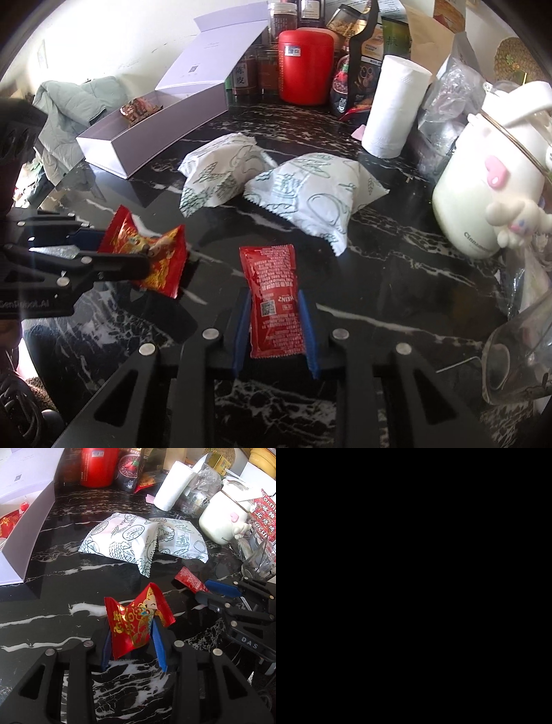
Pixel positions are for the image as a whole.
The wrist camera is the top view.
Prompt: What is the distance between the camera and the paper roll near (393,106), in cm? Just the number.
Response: 17.2

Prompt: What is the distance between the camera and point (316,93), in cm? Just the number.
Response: 32.0

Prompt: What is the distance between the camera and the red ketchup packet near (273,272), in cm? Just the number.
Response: 13.4

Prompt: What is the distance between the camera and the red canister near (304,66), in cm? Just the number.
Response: 27.4

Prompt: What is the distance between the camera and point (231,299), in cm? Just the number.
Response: 13.4

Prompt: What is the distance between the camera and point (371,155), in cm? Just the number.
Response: 23.9

